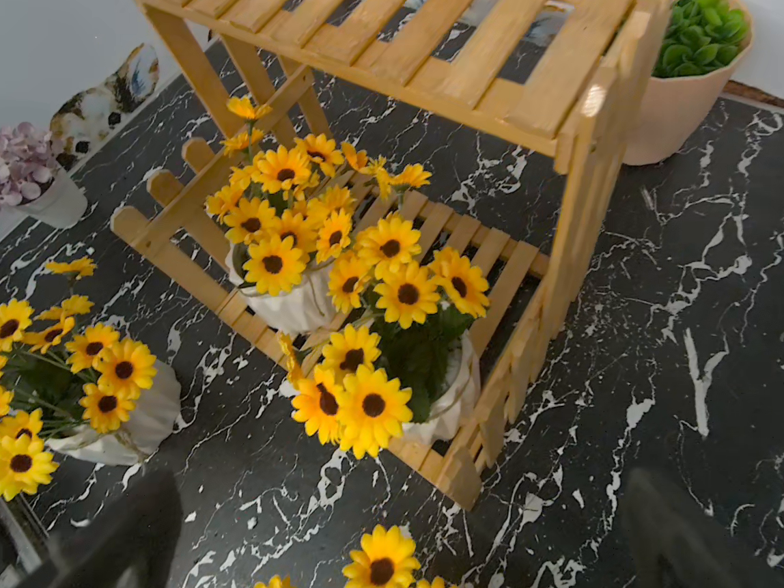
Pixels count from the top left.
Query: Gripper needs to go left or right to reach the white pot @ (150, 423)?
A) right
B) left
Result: B
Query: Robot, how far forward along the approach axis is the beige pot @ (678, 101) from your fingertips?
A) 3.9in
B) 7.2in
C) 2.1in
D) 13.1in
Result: D
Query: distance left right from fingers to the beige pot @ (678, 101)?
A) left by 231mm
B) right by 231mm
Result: B
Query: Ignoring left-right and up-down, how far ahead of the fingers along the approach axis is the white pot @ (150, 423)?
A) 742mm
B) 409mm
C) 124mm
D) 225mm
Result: D
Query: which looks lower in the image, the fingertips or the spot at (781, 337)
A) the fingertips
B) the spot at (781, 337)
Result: A
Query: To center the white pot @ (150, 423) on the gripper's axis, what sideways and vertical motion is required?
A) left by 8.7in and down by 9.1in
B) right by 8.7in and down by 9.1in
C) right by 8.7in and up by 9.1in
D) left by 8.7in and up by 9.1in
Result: A
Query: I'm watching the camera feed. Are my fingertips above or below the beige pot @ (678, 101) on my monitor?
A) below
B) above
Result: A
